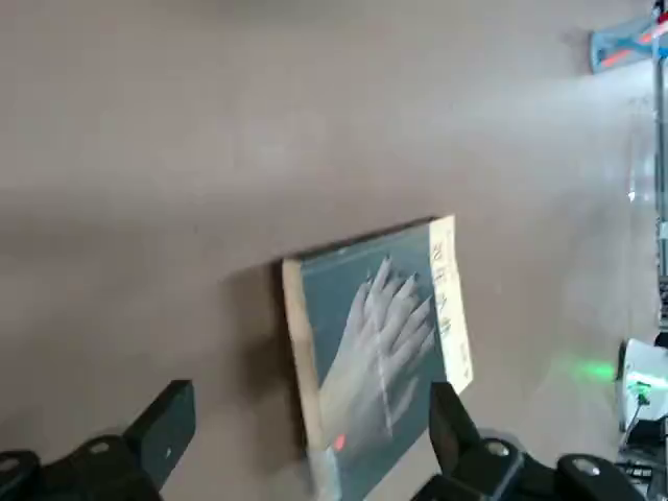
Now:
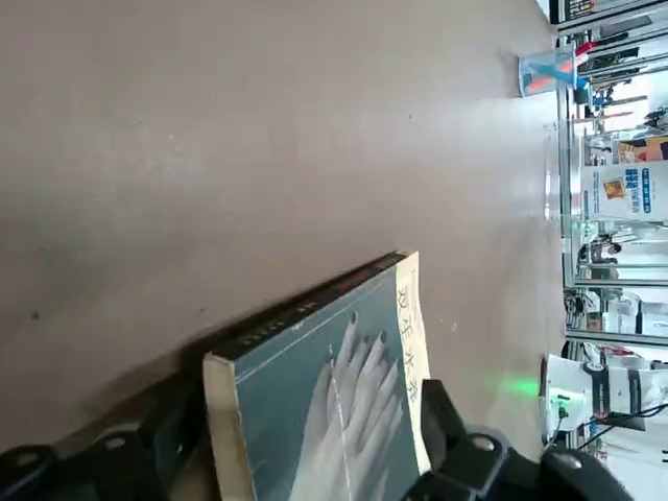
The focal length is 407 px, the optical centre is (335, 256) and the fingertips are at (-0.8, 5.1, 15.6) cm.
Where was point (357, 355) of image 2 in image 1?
[391, 284]
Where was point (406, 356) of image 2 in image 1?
[438, 298]
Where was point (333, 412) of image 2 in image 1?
[369, 317]
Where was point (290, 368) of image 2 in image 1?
[338, 278]
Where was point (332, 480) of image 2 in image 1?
[367, 364]
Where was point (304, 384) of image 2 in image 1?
[347, 291]
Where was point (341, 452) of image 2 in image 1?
[375, 348]
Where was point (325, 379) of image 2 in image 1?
[363, 292]
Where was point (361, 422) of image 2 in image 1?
[394, 333]
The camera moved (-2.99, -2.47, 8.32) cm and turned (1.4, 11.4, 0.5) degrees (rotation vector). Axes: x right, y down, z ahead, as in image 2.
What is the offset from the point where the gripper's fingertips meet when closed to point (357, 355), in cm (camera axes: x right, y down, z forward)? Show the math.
In image 1: (391, 284)
Lens distortion: small
Corrected for the turn = (391, 284) rotated by (-1.4, -11.4, -0.5) degrees = (310, 294)
Disparity in y = 294 - 355 = -61 px
Pixels from centre = 294 - 256 = 38 px
Depth = (focal length * move down - pixels from centre * move ahead) / disparity = (407 * (-2.47) - 38 * 8.32) / (-61) = (-1005.29 - 316.16) / (-61) = -1321.45 / (-61) = 21.7 cm
Right of the camera = (x - centre x) * depth / focal length = (357 - 335) * 21.7 / 407 = 1.2 cm
Down from the camera = (y - centre y) * depth / focal length = (355 - 256) * 21.7 / 407 = 5.3 cm
From the fingertips = (right, down, depth) - fingertips = (1.2, 5.3, 21.7) - (-0.8, 5.1, 15.6) = (2.0, 0.2, 6.1) cm
If I closed now, would that point be between the fingertips? no
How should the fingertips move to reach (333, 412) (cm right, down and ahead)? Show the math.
In image 1: (369, 317)
Lens distortion: small
Corrected for the turn = (369, 317) rotated by (-1.4, -11.4, -0.5) degrees = (288, 327)
Disparity in y = 327 - 412 = -85 px
Pixels from centre = 327 - 256 = 71 px
Depth = (focal length * move down - pixels from centre * move ahead) / disparity = (407 * (-2.47) - 71 * 8.32) / (-85) = (-1005.29 - 590.72) / (-85) = -1596.01 / (-85) = 18.8 cm
Right of the camera = (x - centre x) * depth / focal length = (333 - 335) * 18.8 / 407 = -0.1 cm
Down from the camera = (y - centre y) * depth / focal length = (412 - 256) * 18.8 / 407 = 7.2 cm
From the fingertips = (right, down, depth) - fingertips = (-0.1, 7.2, 18.8) - (-0.8, 5.1, 15.6) = (0.7, 2.1, 3.2) cm
If I closed now, would that point be between the fingertips? no
